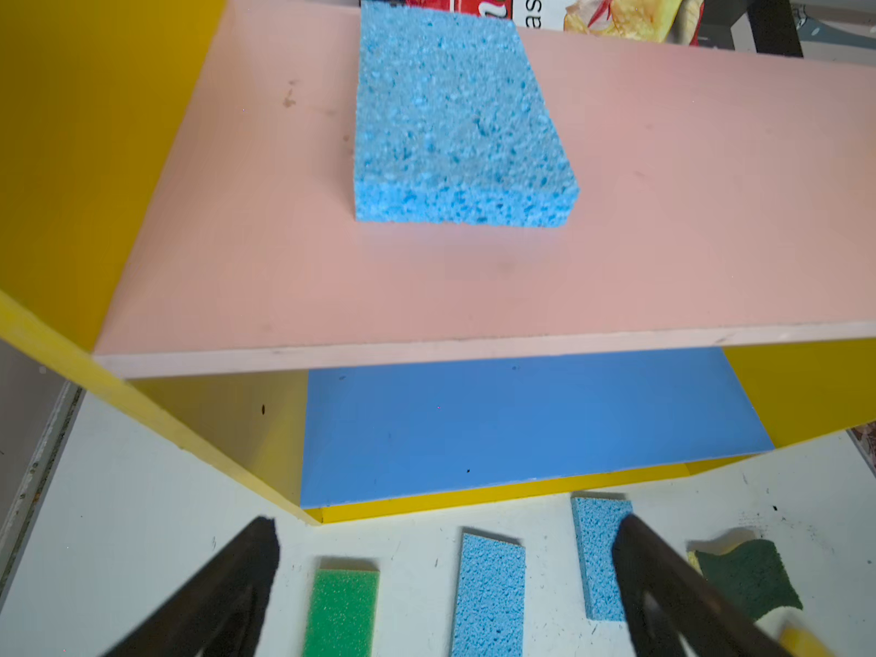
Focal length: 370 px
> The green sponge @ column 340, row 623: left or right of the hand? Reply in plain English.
I'm going with left.
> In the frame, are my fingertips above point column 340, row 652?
Yes.
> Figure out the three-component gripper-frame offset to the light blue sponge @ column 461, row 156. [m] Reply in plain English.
You'd move 0.008 meters right, 0.078 meters up and 0.075 meters forward.
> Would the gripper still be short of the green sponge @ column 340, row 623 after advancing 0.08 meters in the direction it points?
yes
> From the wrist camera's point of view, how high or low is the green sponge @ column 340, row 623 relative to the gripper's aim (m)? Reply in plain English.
Offset is 0.336 meters down.
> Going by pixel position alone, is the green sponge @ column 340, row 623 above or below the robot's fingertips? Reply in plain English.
The green sponge @ column 340, row 623 appears below the robot's fingertips in the image.
